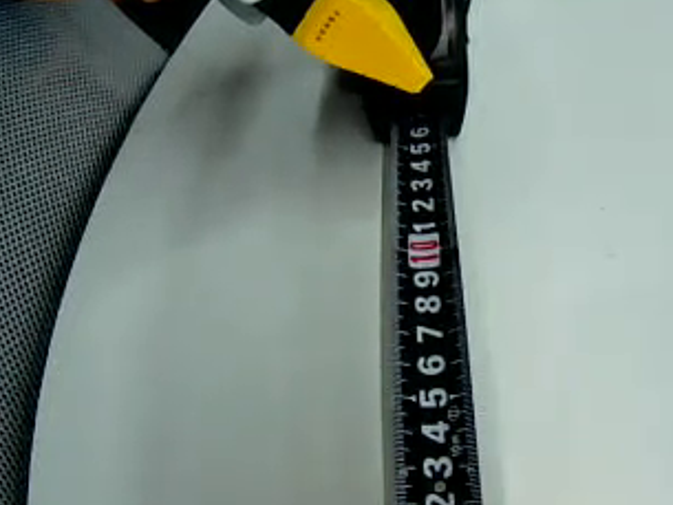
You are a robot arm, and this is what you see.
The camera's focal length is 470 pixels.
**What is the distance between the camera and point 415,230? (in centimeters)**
15.6 cm.

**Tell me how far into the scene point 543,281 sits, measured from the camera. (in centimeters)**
15.1 cm.

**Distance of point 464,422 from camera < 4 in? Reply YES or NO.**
NO.

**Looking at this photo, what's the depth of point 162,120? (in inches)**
10.3 in.

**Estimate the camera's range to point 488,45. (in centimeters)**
23.4 cm.

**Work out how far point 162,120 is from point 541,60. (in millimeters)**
215 mm.

